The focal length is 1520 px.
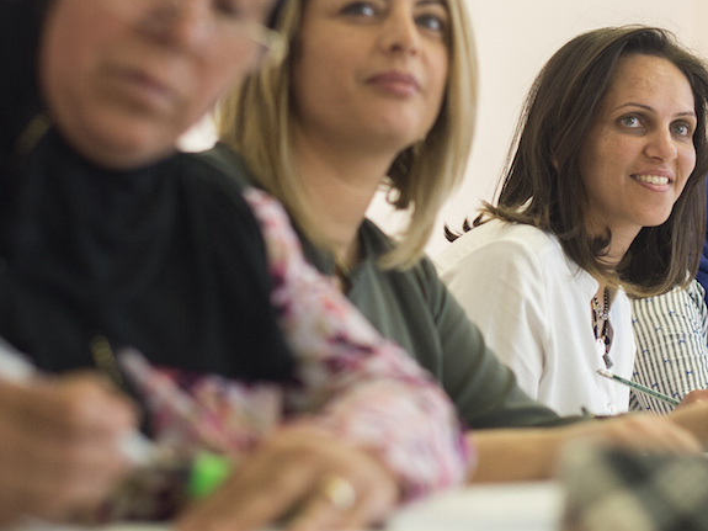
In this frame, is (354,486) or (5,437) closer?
(5,437)

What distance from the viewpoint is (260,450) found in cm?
93

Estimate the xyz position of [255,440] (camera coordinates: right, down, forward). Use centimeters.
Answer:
(-7, 13, 112)

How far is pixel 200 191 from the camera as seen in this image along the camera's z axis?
3.92 ft

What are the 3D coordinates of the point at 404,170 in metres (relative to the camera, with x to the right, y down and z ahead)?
(0.06, -0.11, 1.81)

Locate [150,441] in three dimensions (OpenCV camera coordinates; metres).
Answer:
(-0.14, 0.12, 1.05)

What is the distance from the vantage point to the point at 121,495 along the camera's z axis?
0.93 m

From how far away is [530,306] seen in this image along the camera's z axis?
85.9 inches

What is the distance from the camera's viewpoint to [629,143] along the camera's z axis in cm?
249

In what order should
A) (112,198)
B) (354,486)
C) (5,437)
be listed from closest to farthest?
(5,437) < (354,486) < (112,198)

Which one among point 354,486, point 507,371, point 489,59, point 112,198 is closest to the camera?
point 354,486

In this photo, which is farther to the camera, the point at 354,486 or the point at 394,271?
the point at 394,271

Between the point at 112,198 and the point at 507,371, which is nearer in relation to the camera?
the point at 112,198

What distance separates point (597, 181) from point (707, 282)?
512mm

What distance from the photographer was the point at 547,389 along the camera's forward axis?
2.20 meters

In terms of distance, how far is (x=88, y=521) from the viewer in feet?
2.96

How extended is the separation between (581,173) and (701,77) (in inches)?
13.2

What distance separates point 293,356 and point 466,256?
1.15 m

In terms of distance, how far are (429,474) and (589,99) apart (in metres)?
1.57

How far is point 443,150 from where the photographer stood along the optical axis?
1.77 meters

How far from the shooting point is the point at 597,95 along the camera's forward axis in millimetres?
2518

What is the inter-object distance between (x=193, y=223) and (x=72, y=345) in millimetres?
165

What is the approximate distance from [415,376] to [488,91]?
2935mm
